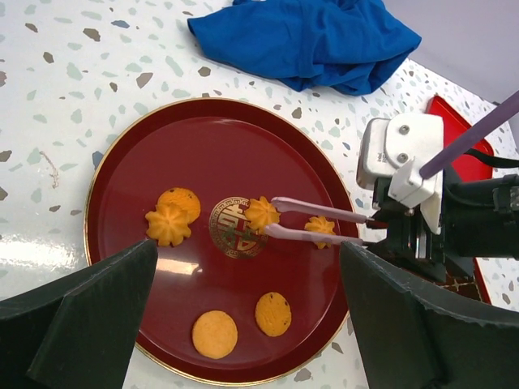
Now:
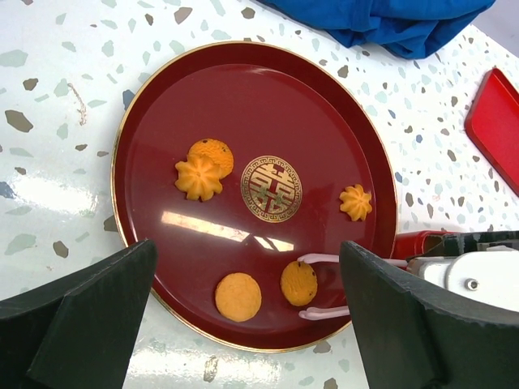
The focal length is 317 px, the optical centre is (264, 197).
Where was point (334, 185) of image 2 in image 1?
[298, 217]
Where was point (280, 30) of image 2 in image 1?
[235, 83]
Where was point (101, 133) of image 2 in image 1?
[73, 193]
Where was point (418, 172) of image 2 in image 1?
hidden
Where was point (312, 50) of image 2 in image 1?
[266, 98]
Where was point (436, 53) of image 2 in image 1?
[381, 88]
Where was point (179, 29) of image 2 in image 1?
[142, 92]
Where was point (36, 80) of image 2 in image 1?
[9, 152]
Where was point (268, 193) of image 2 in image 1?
[235, 232]
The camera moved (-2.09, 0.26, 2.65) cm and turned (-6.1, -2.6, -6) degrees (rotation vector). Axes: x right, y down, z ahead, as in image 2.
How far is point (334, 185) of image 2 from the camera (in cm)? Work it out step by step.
In image 1: (298, 217)
Lens distortion: small
Corrected for the turn = (298, 217) rotated by (6.1, 2.6, 6) degrees = (312, 188)
Disparity in x = 312 - 334 = -22 px
Pixels from centre = 312 - 264 = 48 px
Depth = (focal length · move right - pixels from centre · move ahead) / disparity = (317 · (-2.09) - 48 · 2.65) / (-22) = (-662.53 - 127.2) / (-22) = -789.73 / (-22) = 35.9 cm
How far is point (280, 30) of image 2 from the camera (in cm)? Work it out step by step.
In image 1: (235, 83)
Lens distortion: small
Corrected for the turn = (235, 83) rotated by (6.1, 2.6, 6) degrees = (263, 42)
Disparity in x = 263 - 280 = -17 px
Pixels from centre = 263 - 264 = -1 px
Depth = (focal length · move right - pixels from centre · move ahead) / disparity = (317 · (-2.09) - (-1) · 2.65) / (-17) = (-662.53 - (-2.65)) / (-17) = -659.88 / (-17) = 38.8 cm
